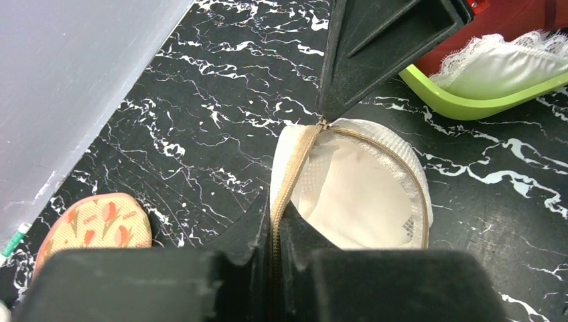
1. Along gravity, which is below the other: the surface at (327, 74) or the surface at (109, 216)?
The surface at (109, 216)
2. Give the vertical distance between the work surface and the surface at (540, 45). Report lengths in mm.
98 millimeters
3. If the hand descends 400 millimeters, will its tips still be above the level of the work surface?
No
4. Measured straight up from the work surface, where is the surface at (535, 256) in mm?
0 millimeters
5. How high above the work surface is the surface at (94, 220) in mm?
34 millimeters
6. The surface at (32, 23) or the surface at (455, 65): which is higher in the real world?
The surface at (32, 23)
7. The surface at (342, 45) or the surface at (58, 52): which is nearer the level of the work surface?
The surface at (58, 52)
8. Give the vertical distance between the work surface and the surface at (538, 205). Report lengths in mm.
0 millimeters
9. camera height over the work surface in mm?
365 millimeters
